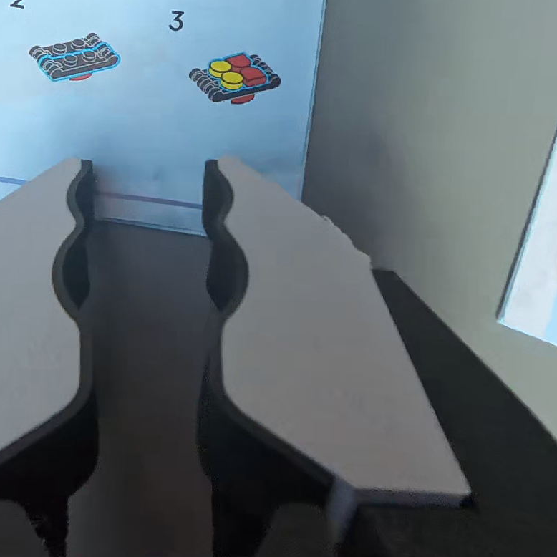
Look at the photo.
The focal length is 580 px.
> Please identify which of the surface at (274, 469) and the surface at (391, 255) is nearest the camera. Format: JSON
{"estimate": "surface at (274, 469)"}
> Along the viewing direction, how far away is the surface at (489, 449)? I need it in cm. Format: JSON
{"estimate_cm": 7.7}
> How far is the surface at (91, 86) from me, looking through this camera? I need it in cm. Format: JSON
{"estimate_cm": 13.6}
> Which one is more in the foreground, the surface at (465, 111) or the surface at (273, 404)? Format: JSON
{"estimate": "surface at (273, 404)"}
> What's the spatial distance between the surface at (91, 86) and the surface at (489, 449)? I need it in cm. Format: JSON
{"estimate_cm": 11.5}
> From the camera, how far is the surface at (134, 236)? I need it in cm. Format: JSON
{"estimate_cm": 14.0}
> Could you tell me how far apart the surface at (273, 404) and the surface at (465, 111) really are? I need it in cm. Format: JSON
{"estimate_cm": 11.1}
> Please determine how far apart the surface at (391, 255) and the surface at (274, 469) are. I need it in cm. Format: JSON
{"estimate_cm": 9.1}
